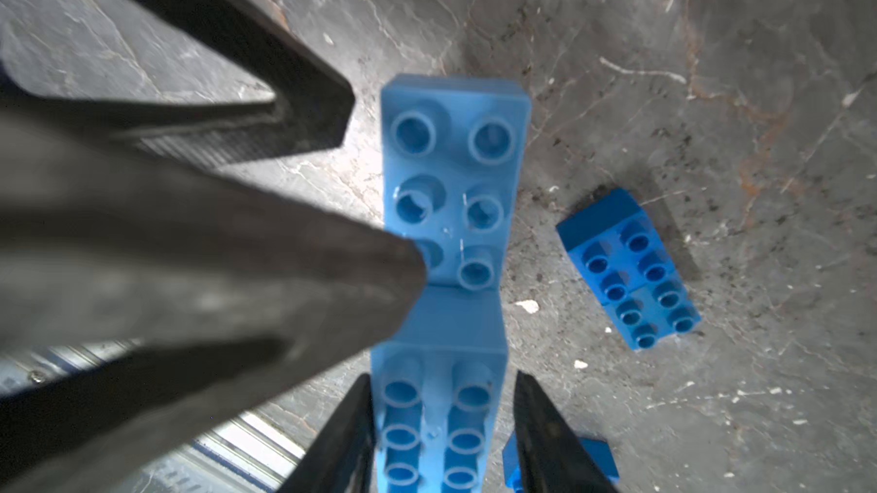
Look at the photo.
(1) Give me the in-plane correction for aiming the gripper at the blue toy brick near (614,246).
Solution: Right: 62mm and up: 17mm
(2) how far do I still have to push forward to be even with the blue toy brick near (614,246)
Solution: 44mm
